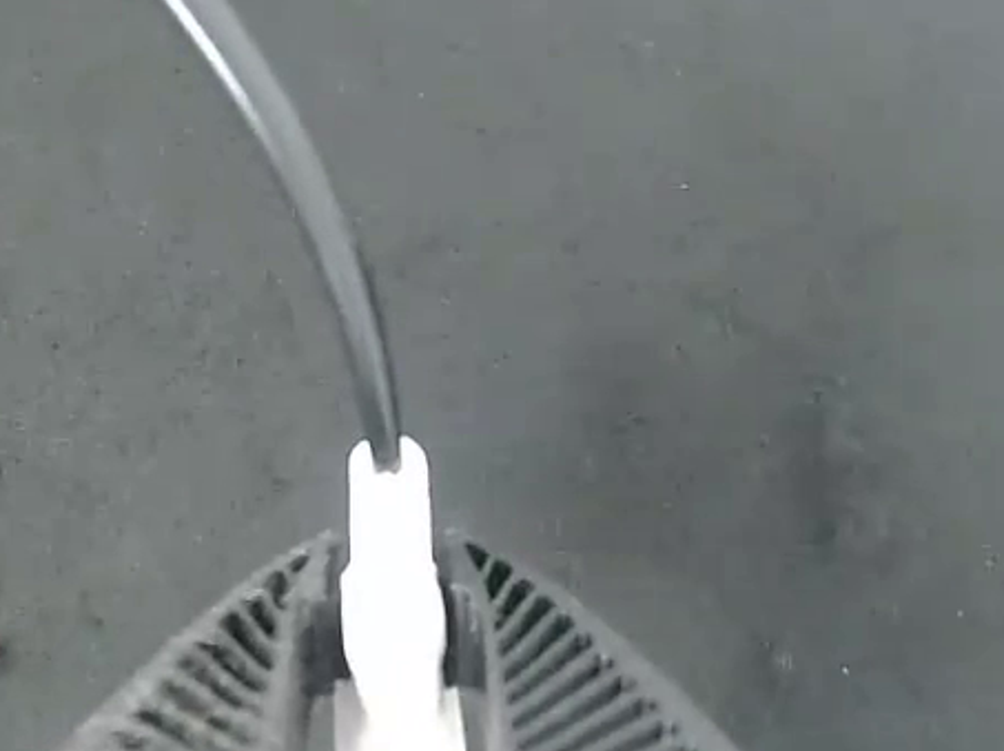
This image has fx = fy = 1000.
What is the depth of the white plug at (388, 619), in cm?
11.8
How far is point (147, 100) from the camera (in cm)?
24.6
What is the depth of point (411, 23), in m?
0.258
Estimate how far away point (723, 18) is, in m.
0.267
